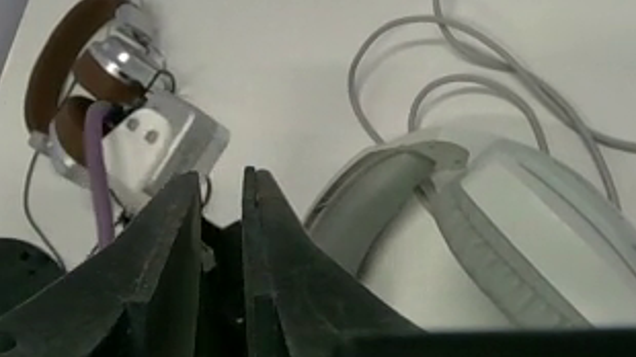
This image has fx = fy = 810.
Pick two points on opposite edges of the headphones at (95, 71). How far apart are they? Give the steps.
Real size ≈ 15.0 cm
Opposite edges: (33, 147), (146, 11)
Apparent size = √((146 − 33)² + (147 − 11)²) = 177 px
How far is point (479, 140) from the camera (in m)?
0.447
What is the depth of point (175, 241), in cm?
10.9
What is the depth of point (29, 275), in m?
0.300
